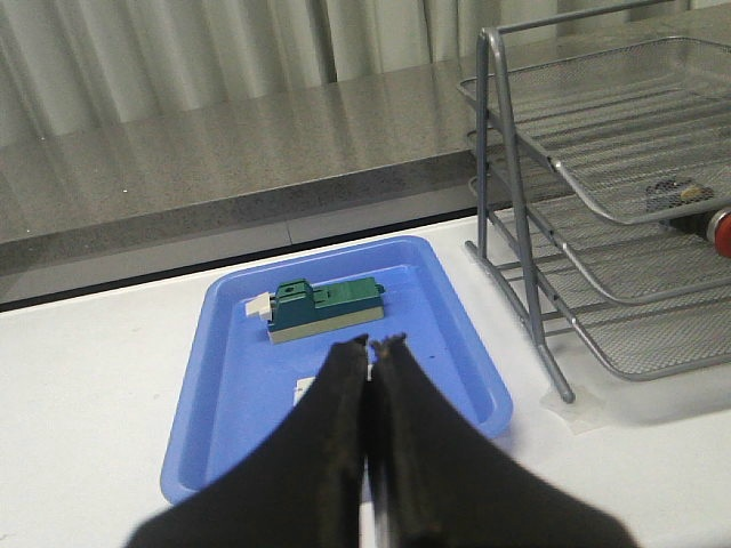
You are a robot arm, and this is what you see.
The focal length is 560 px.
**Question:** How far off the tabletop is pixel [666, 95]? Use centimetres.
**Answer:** 15.1

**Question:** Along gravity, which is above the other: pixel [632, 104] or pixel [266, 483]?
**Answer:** pixel [266, 483]

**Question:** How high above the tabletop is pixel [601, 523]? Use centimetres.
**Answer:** 28.0

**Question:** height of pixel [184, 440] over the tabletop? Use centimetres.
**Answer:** 2.9

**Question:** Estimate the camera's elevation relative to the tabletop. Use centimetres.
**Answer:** 33.7

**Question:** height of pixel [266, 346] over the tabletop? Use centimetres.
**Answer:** 0.0

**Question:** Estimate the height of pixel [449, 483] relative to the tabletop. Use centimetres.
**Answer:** 28.1

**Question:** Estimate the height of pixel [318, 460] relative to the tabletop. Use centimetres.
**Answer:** 28.1

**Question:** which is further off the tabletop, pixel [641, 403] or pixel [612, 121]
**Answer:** pixel [612, 121]

